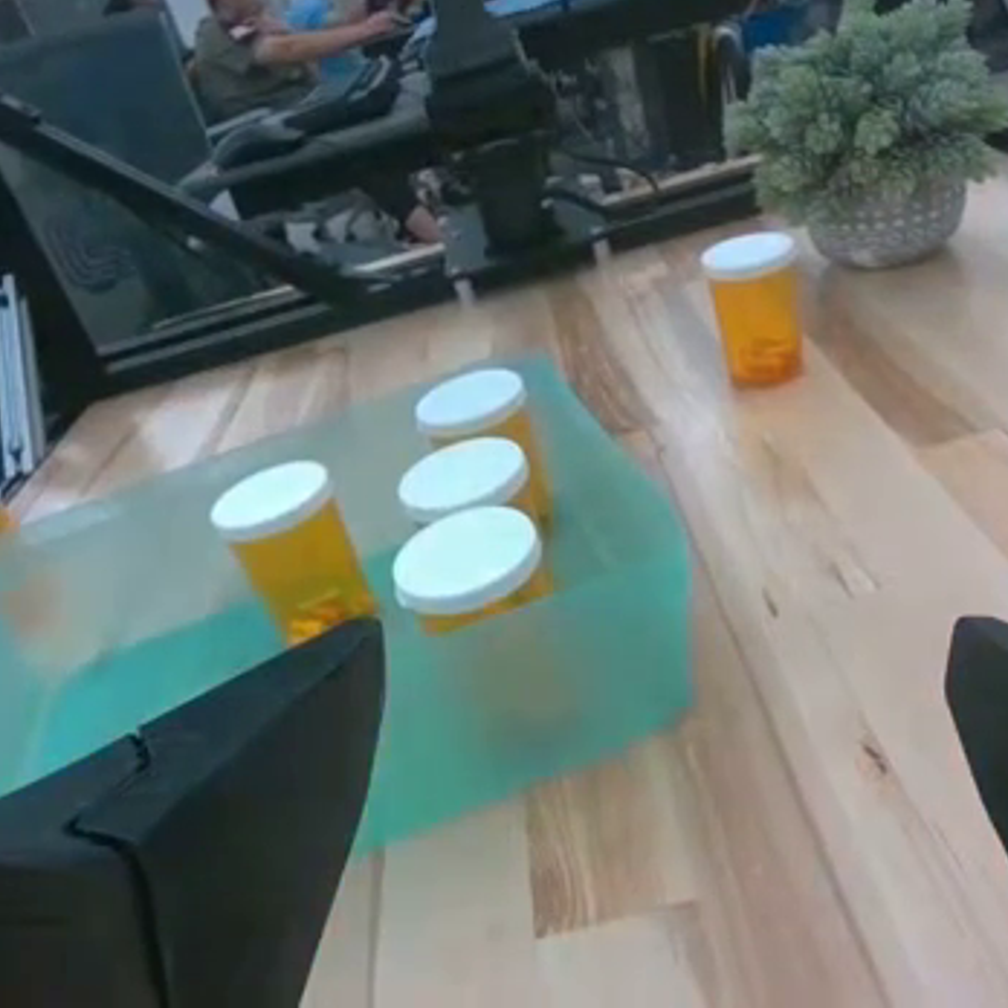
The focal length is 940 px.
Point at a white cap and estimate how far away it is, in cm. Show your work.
Location: (470, 554)
Edge pixels: (398, 590), (536, 531)
Size in the image = sqrt((536 - 398)^2 + (590 - 531)^2) = 150 px
Physical size: about 4.3 cm
Distance from the camera = focal length * physical size / size in the image = 940 * 4.3 / 150 = 26.9 cm
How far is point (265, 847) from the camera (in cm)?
7.6
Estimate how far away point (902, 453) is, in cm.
39.1
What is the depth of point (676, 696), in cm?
28.8
